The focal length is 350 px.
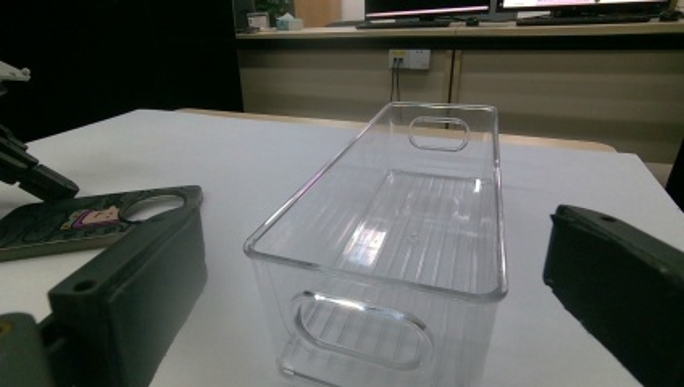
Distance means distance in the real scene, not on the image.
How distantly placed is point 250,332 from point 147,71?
139.8 centimetres

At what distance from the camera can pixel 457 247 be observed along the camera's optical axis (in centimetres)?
25.6

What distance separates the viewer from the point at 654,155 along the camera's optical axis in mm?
1339

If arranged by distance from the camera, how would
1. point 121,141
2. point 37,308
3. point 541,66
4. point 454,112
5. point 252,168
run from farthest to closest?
point 541,66
point 121,141
point 252,168
point 454,112
point 37,308

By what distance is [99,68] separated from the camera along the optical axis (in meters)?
1.110

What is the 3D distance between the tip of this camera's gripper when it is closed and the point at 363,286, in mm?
30

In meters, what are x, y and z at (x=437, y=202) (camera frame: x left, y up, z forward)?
(-0.086, -0.009, 0.313)

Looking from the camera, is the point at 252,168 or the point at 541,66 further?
the point at 541,66

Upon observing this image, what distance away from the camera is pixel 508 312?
202 mm

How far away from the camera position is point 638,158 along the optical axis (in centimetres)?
36.9

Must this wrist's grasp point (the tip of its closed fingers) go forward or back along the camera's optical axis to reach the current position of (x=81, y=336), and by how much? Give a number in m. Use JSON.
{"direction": "back", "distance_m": 0.057}

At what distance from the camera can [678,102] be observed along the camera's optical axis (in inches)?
48.69

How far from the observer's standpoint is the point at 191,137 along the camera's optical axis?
1.675 ft

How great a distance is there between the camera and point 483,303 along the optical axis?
10.9cm

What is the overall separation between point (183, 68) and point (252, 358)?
151.8cm

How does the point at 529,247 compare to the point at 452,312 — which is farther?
the point at 529,247

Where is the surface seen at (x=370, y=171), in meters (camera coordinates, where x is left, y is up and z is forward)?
(-0.025, 0.018, 0.303)

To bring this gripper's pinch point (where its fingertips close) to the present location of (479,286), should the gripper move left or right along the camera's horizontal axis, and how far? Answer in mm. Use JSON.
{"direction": "right", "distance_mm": 78}

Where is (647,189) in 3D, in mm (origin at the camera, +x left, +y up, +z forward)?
(-279, 3, 317)

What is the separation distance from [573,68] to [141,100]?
1.602 m

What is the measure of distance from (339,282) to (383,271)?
0.114m

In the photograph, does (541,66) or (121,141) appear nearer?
(121,141)

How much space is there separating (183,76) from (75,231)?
53.31 inches

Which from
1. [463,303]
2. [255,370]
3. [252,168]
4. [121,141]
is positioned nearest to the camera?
[463,303]

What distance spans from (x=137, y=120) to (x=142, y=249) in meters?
0.649

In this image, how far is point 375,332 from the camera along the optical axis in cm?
17.8

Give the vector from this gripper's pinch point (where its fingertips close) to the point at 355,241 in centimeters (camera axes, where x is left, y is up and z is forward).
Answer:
(-0.2, -3.0, 15.5)
